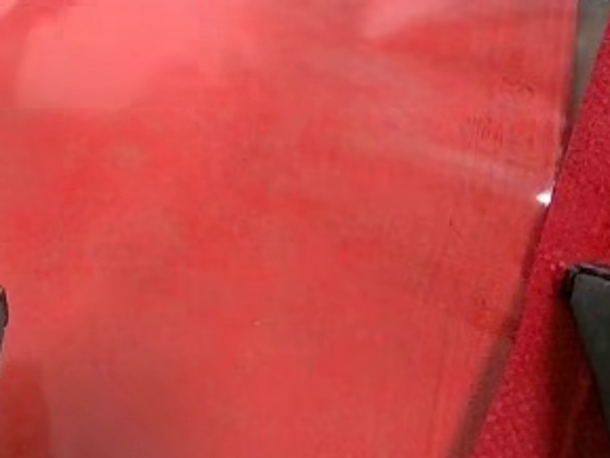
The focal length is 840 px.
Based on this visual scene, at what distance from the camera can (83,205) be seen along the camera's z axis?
0.431 ft

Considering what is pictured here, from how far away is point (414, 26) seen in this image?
0.150 m

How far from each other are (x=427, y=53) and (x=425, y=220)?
0.036 meters

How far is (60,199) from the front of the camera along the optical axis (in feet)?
0.436

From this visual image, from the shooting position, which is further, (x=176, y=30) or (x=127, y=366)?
(x=176, y=30)

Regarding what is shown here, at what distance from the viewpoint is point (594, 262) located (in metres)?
0.112

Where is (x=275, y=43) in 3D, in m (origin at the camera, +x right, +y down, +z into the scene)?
(-0.006, -0.034, 0.152)

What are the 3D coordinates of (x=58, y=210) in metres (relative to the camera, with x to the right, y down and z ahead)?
(-0.040, -0.003, 0.131)

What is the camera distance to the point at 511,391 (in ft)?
0.341

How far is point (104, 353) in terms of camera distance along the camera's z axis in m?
0.112

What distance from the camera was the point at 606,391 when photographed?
0.100m

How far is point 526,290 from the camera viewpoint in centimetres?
11.3

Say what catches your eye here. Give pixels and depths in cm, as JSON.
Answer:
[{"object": "cased paddle", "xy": [159, 252], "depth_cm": 12.4}]

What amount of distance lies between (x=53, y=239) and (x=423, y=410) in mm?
61

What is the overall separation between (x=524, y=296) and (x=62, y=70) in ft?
0.308

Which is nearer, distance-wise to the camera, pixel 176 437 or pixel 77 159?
pixel 176 437

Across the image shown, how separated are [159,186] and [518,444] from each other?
6.6cm

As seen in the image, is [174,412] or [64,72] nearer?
[174,412]
